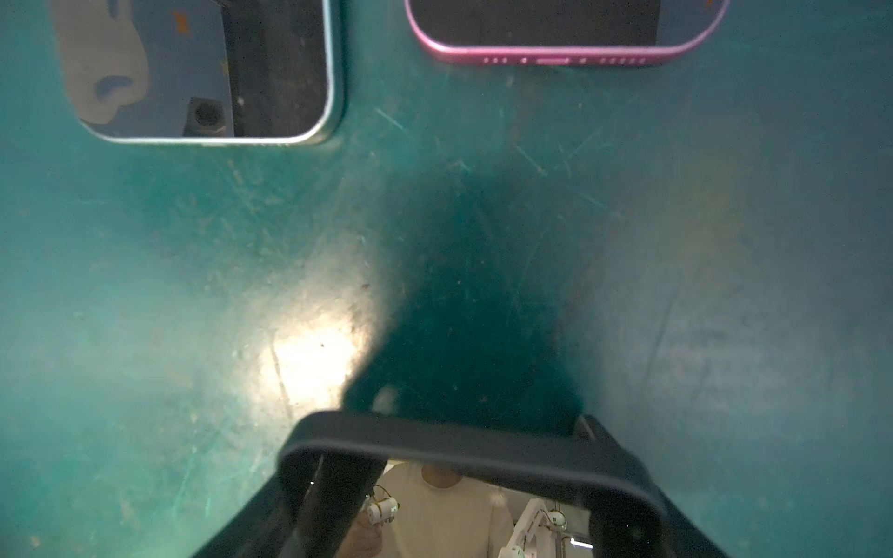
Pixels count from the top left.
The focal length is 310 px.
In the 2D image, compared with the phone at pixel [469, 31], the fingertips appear lower.
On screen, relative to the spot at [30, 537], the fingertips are higher.
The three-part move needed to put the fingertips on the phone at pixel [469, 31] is 0.006 metres right, 0.098 metres up and 0.027 metres forward.
